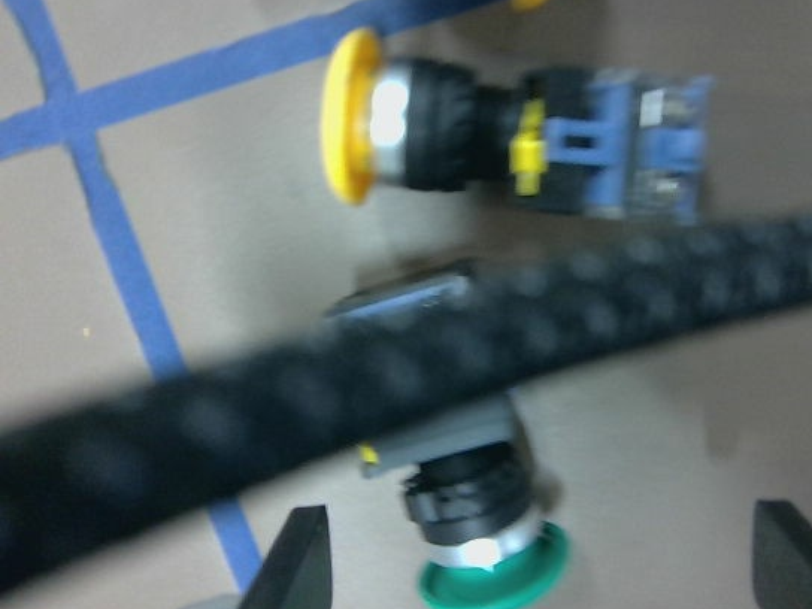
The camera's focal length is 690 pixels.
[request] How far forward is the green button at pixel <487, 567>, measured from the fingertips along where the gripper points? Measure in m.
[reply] approx. 0.008 m
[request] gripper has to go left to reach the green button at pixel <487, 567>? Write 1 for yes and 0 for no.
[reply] 1
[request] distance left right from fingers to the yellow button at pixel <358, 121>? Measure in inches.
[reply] left by 1.5 in
